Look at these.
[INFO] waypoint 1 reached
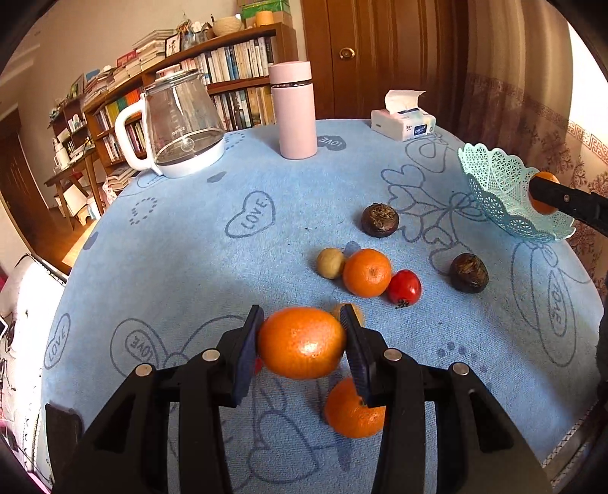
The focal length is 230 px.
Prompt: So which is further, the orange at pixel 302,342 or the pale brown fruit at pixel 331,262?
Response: the pale brown fruit

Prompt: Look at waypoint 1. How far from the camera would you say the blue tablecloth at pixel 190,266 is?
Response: 22.2 centimetres

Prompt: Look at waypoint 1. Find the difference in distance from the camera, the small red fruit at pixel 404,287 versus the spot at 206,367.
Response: 9.9 centimetres

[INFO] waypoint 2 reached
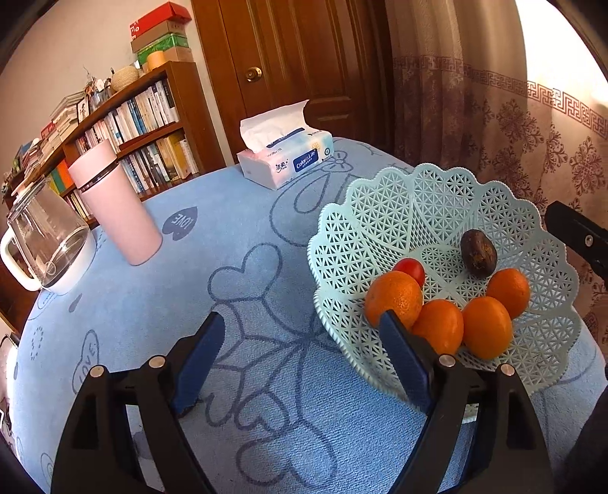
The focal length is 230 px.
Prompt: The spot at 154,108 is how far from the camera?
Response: 71.3 centimetres

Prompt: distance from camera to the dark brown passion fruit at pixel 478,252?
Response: 14.6 centimetres

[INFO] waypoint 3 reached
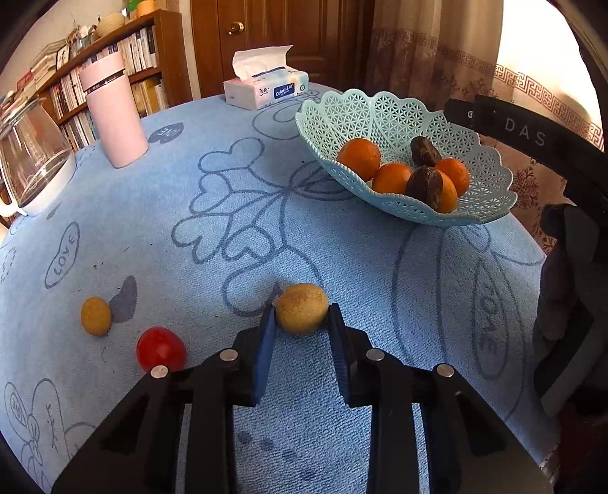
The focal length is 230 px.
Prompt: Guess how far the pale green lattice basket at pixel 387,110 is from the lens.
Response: 24.1 centimetres

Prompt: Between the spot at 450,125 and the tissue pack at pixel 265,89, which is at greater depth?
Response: the tissue pack at pixel 265,89

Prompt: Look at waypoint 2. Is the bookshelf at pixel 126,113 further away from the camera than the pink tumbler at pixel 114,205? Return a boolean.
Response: true

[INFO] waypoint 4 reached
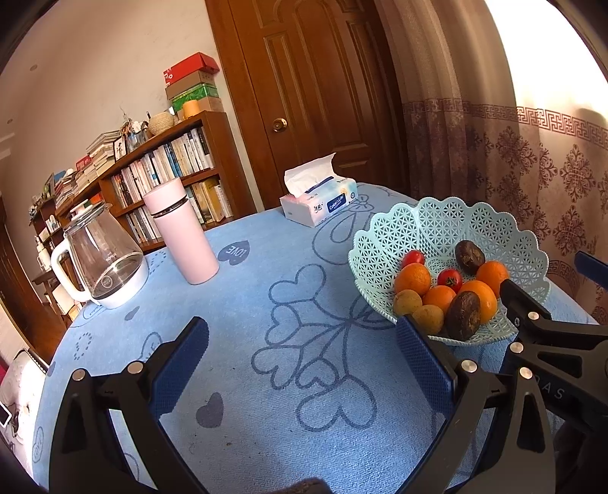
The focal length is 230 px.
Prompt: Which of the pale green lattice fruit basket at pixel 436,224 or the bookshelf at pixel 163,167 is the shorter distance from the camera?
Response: the pale green lattice fruit basket

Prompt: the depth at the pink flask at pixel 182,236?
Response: 30.9 centimetres

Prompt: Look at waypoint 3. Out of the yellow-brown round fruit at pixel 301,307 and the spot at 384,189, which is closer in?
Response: the yellow-brown round fruit at pixel 301,307

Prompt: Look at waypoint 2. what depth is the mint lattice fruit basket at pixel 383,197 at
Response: 20.2 centimetres

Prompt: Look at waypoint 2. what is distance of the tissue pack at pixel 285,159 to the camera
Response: 30.2 centimetres

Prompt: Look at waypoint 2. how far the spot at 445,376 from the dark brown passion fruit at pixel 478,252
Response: 13.1 centimetres

